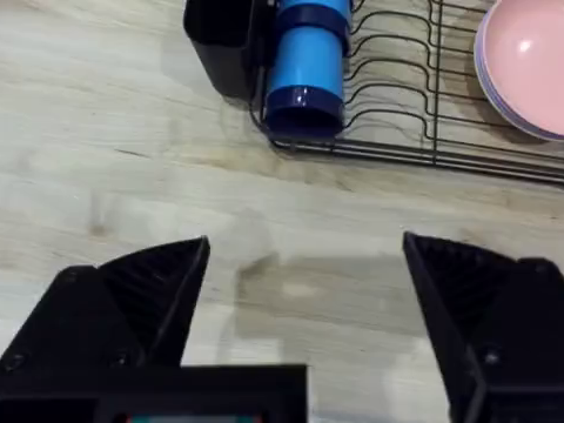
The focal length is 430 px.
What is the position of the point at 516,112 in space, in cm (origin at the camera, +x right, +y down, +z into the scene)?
(23.0, -9.8, 41.1)

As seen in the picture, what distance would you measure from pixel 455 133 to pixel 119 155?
0.36 meters

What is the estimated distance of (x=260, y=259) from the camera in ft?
1.44

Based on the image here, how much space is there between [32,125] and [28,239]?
11.9cm

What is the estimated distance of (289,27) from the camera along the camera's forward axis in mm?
399

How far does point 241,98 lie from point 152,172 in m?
0.12

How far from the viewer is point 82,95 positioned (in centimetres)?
46.2

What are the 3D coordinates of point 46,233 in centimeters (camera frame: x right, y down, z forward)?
(-23.3, 2.2, 43.7)

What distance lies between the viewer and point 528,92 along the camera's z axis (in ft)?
1.45

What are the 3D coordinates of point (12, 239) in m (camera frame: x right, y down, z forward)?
(-0.265, 0.027, 0.435)

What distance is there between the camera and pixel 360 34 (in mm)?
488

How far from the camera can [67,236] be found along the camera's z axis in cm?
43.7

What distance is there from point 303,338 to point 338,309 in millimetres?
46

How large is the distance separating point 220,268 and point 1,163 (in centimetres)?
24.6

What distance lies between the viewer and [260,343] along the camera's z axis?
1.398ft

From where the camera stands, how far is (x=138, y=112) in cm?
46.1

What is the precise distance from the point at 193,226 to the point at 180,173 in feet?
0.19

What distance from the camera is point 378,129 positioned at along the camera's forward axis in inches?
18.42
